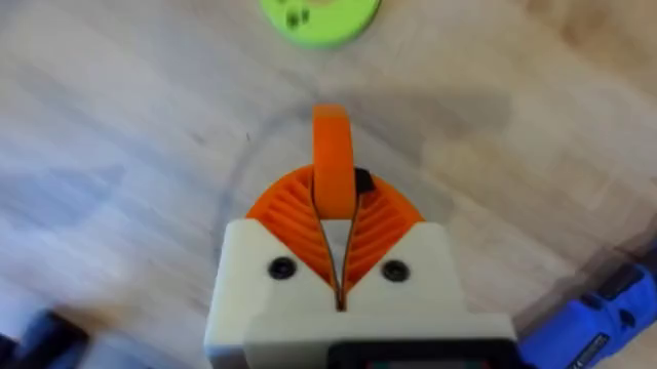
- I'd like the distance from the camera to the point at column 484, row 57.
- 29.9 cm
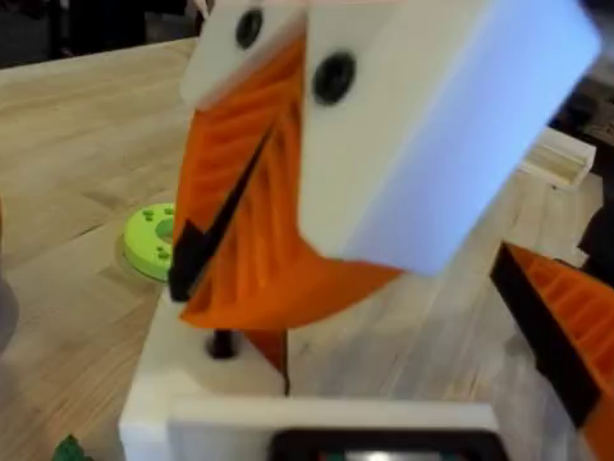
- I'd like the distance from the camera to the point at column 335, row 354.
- 36.5 cm
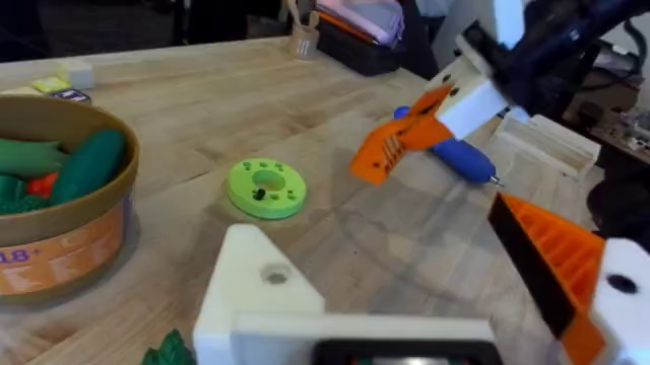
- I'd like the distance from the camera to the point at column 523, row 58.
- 29.5 cm
